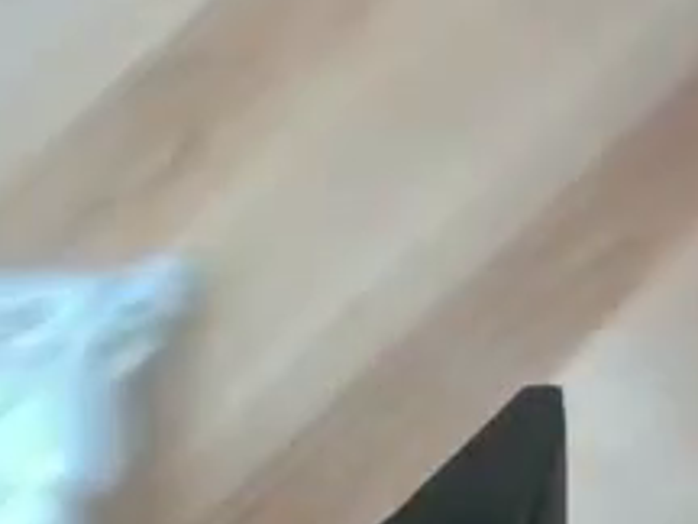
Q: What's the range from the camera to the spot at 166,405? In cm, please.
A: Its depth is about 24.2 cm.
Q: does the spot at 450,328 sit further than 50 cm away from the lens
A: no
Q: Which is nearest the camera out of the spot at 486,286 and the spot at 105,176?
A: The spot at 486,286 is the nearer one.
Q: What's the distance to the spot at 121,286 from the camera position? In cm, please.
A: I'd say 24.0 cm.
